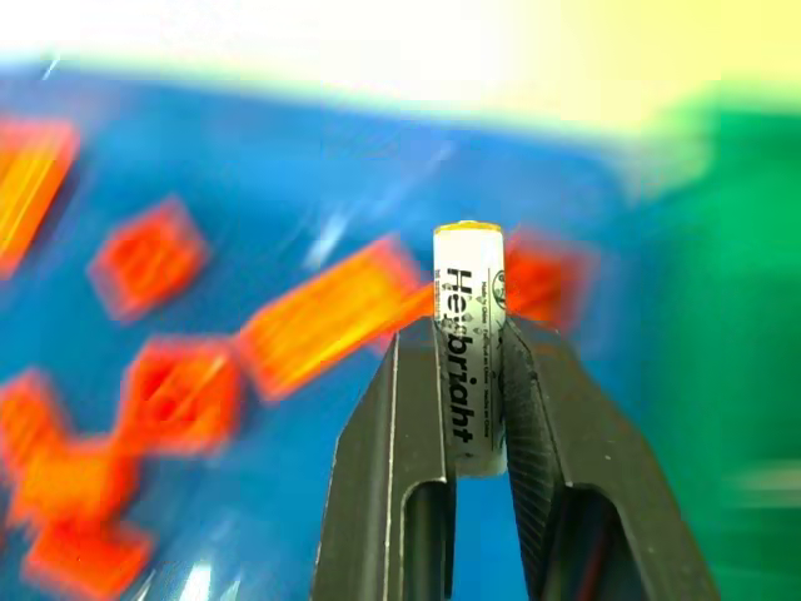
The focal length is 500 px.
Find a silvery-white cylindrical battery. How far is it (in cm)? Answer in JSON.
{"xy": [468, 247], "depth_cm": 9.6}
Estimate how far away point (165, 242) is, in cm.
19.3
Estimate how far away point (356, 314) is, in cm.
17.2
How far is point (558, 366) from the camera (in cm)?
7.4
